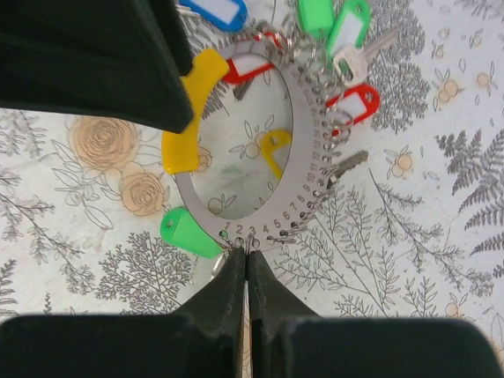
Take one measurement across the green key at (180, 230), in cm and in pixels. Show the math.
True span ≈ 3.6 cm
Opposite edges: (165, 214), (205, 257)
Span in pixels = √((205 - 165)² + (257 - 214)²) = 59 px
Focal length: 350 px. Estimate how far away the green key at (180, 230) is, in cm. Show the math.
Distance from the camera = focal length · true span / span in pixels = 350 · 3.6 / 59 = 21.4 cm
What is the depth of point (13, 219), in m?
0.20
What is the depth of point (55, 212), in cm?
20.7
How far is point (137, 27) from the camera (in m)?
0.10
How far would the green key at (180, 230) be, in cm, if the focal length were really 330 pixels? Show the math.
Distance from the camera = focal length · true span / span in pixels = 330 · 3.6 / 59 = 20.1 cm
